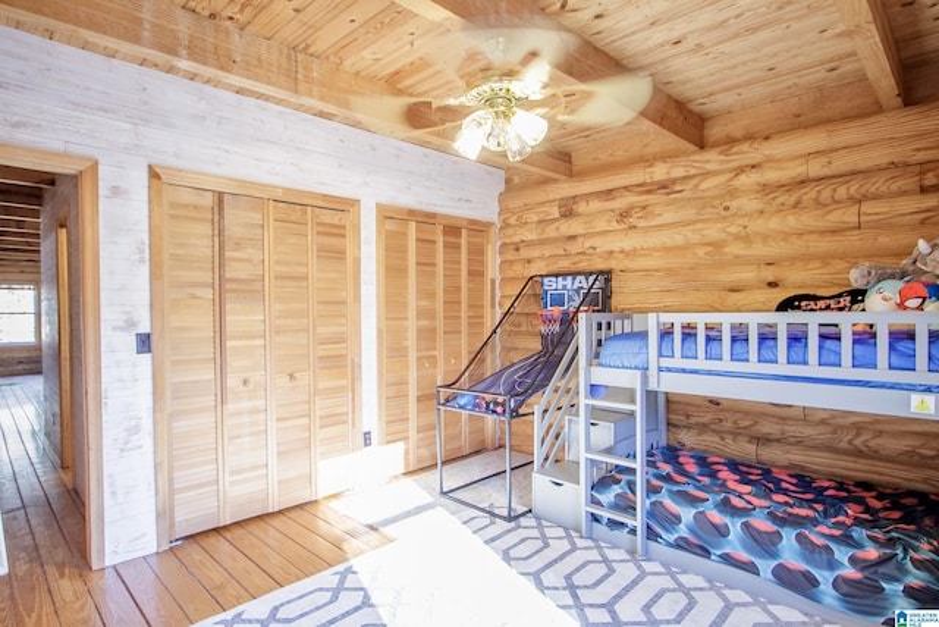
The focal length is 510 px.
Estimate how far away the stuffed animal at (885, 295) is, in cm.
213.3
